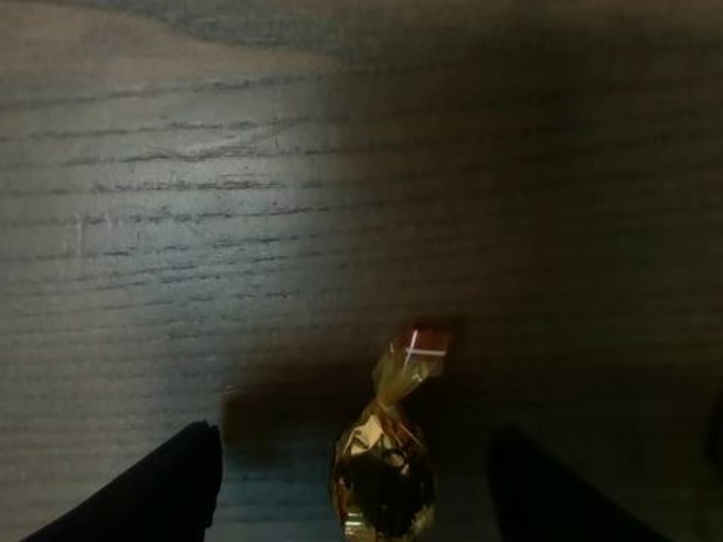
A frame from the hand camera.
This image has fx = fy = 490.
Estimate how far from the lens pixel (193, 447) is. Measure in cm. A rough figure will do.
8
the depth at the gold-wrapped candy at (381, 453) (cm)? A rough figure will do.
9
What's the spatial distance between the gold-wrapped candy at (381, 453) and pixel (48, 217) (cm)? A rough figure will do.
8
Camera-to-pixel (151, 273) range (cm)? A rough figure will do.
10
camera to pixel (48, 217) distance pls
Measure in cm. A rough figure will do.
10
